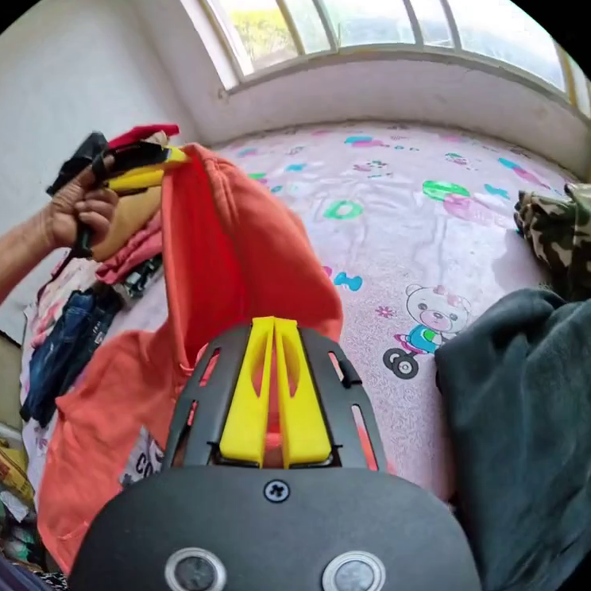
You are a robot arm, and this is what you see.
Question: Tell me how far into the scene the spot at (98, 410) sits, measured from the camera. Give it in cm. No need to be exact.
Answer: approximately 32 cm

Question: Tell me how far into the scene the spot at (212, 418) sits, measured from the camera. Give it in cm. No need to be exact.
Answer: approximately 6 cm

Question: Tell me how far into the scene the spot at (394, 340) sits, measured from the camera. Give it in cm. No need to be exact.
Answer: approximately 34 cm

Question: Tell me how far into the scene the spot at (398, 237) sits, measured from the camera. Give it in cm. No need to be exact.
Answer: approximately 49 cm

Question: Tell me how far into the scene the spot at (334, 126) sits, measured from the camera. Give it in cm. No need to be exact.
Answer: approximately 136 cm

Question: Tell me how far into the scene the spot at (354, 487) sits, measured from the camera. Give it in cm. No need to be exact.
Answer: approximately 4 cm

